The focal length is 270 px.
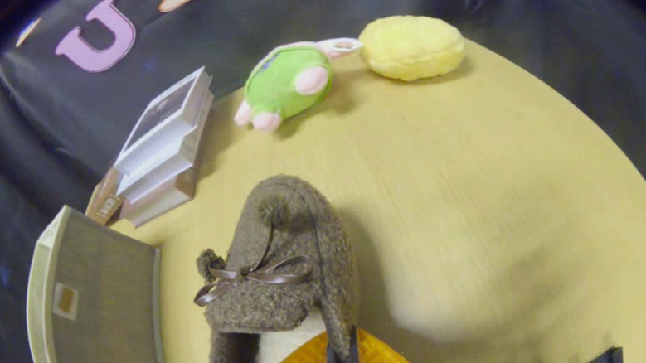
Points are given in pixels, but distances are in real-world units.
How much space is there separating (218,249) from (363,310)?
20.7 cm

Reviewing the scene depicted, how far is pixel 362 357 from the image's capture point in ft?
0.321

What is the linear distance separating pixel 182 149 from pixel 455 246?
0.388m

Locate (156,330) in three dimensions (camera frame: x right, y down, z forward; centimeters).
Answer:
(-24.0, 21.6, 26.8)

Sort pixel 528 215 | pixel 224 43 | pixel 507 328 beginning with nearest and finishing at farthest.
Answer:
pixel 507 328 < pixel 528 215 < pixel 224 43

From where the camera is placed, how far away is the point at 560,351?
0.115 meters

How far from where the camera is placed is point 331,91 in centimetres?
42.8

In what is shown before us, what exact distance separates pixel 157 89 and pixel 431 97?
0.774 metres

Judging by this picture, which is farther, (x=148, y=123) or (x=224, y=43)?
(x=224, y=43)

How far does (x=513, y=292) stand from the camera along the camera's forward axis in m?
0.170

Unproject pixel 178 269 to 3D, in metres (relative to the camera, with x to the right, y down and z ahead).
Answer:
(-0.208, 0.131, 0.328)

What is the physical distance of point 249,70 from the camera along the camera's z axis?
2.330ft

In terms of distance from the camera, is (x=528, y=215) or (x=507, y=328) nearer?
(x=507, y=328)

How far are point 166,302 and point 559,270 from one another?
0.473 m

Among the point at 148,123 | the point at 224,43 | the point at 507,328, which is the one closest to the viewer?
the point at 507,328

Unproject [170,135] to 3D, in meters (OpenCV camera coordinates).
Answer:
(-0.239, -0.094, 0.378)

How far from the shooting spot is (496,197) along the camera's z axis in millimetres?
233

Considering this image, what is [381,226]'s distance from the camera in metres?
0.260

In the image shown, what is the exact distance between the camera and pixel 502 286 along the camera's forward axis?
0.585ft

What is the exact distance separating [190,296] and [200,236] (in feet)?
0.317

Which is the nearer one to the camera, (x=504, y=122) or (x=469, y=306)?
(x=469, y=306)

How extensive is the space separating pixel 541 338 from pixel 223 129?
576mm

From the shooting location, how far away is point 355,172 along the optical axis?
31.4cm
